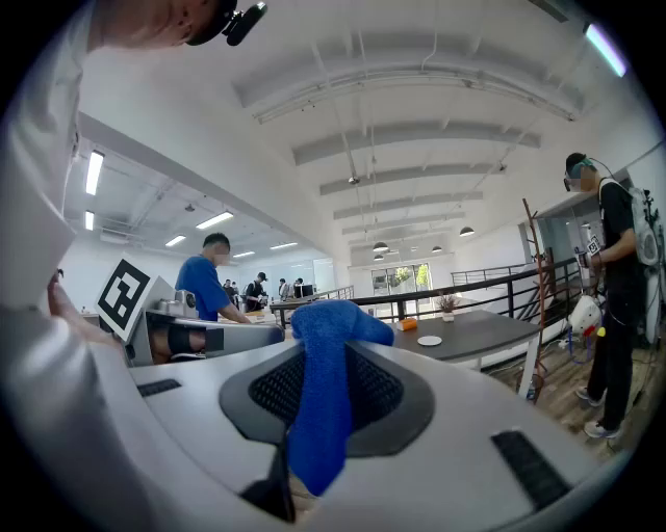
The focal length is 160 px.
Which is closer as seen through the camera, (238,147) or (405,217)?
(238,147)

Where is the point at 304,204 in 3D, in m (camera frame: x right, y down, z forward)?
(-0.605, -1.303, 3.251)

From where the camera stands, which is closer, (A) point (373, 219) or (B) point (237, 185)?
(B) point (237, 185)

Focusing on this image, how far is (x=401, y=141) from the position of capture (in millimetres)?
2177

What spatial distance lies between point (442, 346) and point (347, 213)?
5021 mm

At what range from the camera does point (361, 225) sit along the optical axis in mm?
6097

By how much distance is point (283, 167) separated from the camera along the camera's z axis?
2445mm

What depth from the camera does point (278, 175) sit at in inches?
89.62

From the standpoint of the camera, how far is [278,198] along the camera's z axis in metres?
2.26

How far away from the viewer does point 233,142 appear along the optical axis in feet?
4.40

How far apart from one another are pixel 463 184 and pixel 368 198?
3.06 metres

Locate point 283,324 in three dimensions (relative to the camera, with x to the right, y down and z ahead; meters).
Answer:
(-0.586, 0.728, 1.779)

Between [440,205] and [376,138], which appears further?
[440,205]

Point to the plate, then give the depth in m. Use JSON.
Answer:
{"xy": [428, 340], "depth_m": 0.879}

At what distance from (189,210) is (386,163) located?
425.6 cm

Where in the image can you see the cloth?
(319, 404)

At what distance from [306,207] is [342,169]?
124.0 cm

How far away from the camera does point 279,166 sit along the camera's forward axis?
2.32 meters

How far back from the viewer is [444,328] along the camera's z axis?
3.268 ft
